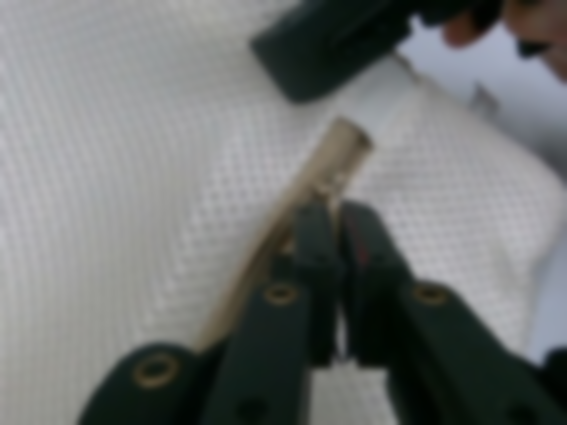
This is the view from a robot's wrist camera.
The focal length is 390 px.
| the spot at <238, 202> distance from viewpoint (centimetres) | 14 |
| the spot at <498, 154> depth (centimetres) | 15 |
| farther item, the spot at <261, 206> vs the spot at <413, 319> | spot at <261, 206> |
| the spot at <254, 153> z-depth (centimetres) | 15 |
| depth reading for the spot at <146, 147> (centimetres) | 16 |
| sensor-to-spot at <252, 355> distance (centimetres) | 6 |
